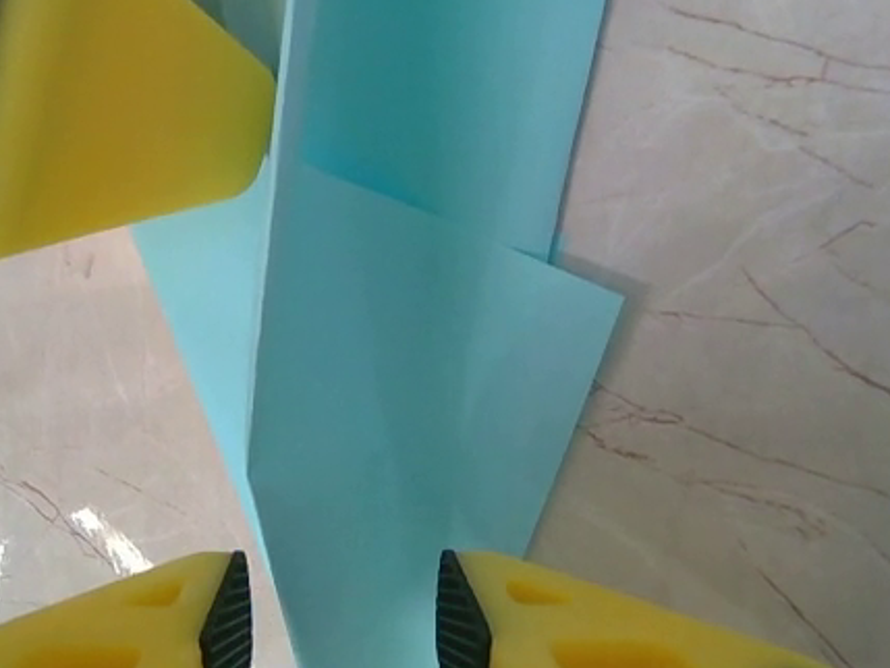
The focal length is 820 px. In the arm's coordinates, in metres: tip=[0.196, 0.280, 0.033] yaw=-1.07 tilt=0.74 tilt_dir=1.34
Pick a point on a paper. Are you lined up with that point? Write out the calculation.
Paper: pixel (393, 366)
Going straight down, the gripper lands at: (438, 539)
Error right in the image ≈ -0.006 m
Error up in the image ≈ 0.024 m
Image right, in the arm's axes = (cos(yaw), sin(yaw)) = (cos(-1.07), sin(-1.07)) = (0.480, -0.877)
Image up, in the arm's axes = (-sin(yaw), cos(yaw)) = (0.877, 0.480)
Move = error right × image right + error up × image up = -0.006 × (0.480, -0.877) + 0.024 × (0.877, 0.480) = (0.018, 0.017) m
Goal = tip + move = (0.196, 0.280) + (0.018, 0.017) = (0.214, 0.297) m
Length of the move = √(0.018² + 0.017²) = 0.025 m
Lined up (within 0.02 m)? 0.025 ≥ 0.02, so no
